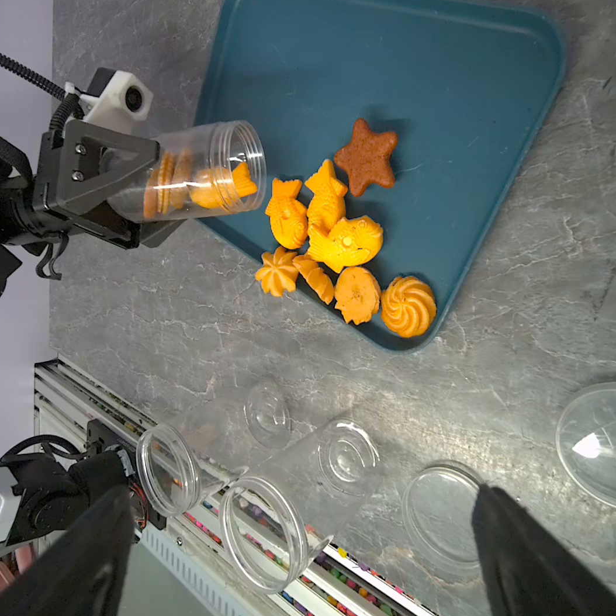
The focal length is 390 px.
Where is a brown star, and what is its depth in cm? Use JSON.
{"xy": [363, 157], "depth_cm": 29.1}
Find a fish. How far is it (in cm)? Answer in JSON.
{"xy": [352, 245], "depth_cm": 29.5}
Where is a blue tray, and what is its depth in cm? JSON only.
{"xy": [328, 52], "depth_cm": 32.3}
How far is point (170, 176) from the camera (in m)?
0.279
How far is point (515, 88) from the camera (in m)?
0.245
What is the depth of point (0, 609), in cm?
6.3
